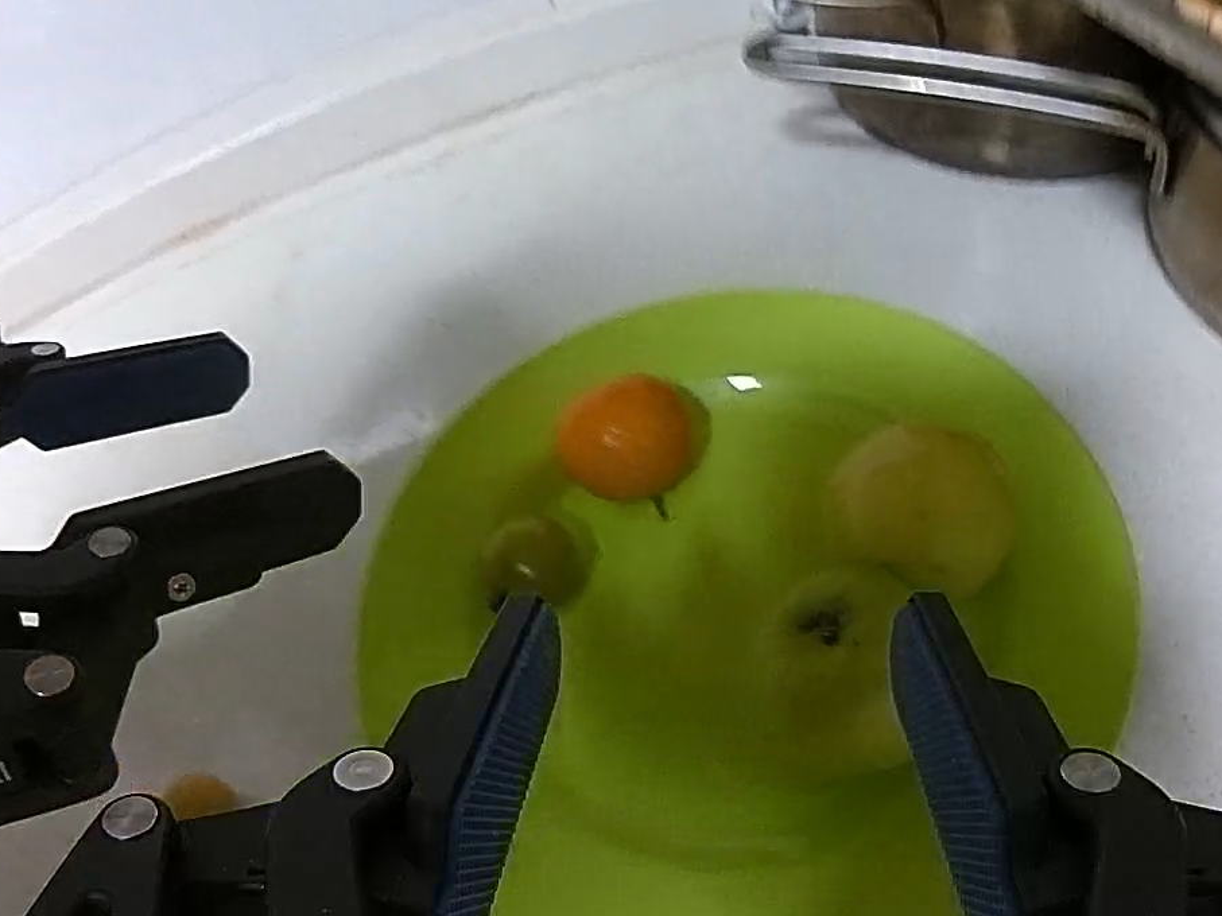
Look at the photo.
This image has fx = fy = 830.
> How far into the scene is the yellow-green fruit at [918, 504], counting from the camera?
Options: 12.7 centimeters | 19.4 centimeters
19.4 centimeters
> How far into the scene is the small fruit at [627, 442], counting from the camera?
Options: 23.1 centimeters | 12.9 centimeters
23.1 centimeters
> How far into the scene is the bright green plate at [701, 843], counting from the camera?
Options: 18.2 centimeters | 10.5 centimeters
18.2 centimeters
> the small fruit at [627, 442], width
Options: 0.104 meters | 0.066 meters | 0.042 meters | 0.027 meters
0.042 meters
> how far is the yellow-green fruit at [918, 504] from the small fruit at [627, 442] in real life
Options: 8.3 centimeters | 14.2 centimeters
8.3 centimeters
